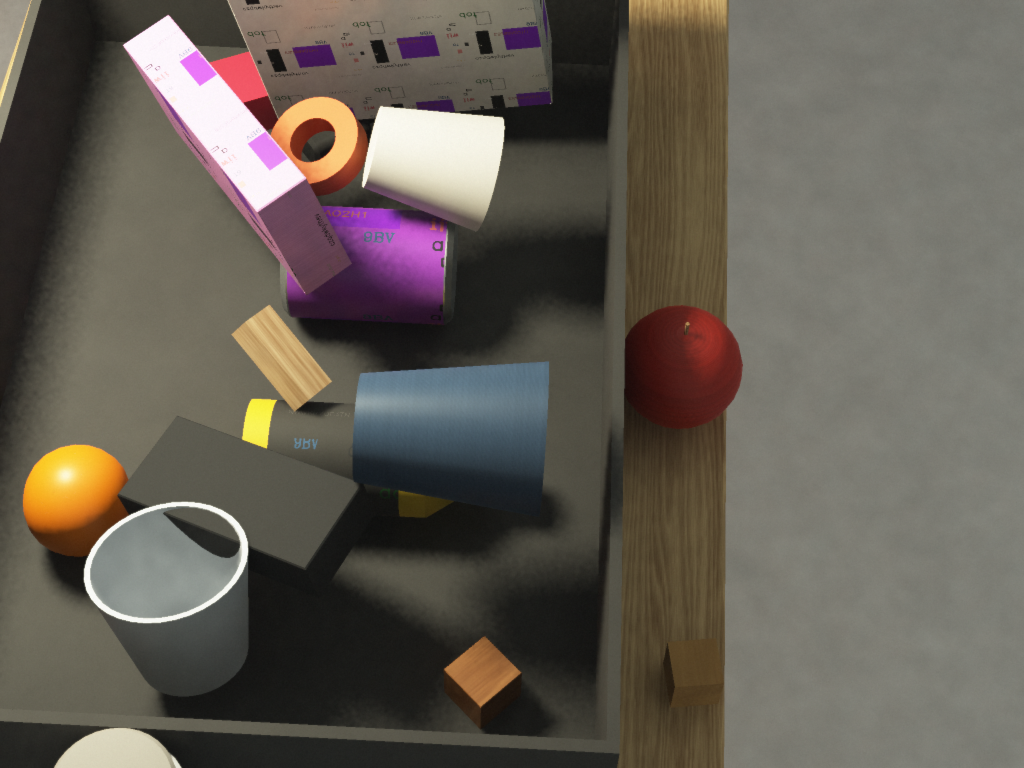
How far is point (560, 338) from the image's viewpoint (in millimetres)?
1146

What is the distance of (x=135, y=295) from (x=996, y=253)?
129.5 centimetres

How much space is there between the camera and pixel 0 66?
89.51 inches

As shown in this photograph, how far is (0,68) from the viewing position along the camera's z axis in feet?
7.45

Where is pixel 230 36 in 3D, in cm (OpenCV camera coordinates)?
(-21.0, -25.9, 128.3)

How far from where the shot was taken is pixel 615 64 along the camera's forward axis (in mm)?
1172

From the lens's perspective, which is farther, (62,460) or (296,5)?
(296,5)

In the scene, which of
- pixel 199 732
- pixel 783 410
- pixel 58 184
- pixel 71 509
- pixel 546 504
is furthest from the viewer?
pixel 783 410

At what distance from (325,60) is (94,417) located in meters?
0.28

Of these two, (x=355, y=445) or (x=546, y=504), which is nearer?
(x=355, y=445)

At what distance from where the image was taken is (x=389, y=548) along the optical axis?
41.47 inches

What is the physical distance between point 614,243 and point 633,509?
0.547 feet

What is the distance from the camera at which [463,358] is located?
1.14 metres

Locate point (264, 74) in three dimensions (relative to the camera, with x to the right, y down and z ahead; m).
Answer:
(-0.167, -0.209, 1.163)

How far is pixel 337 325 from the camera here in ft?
3.77

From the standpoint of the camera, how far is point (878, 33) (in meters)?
2.34

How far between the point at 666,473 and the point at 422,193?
234 millimetres
